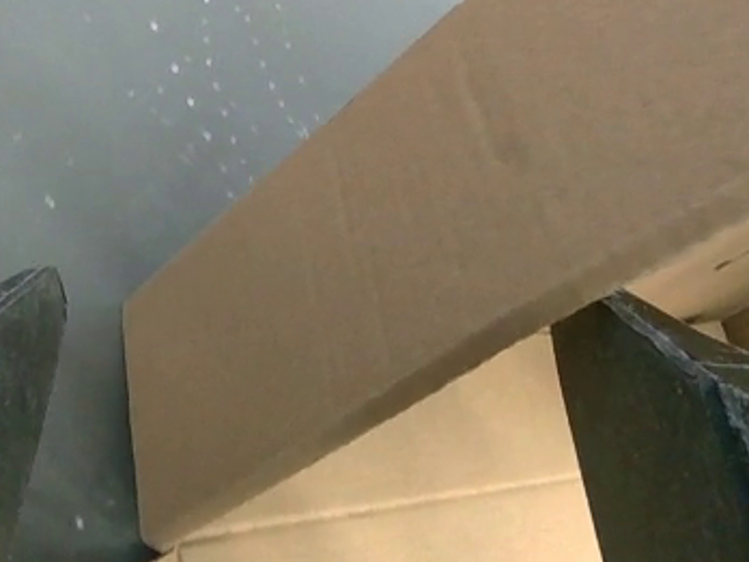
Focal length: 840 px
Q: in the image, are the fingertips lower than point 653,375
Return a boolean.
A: false
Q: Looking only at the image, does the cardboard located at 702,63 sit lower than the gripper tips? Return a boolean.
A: false
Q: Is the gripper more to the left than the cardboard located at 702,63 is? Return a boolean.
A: true
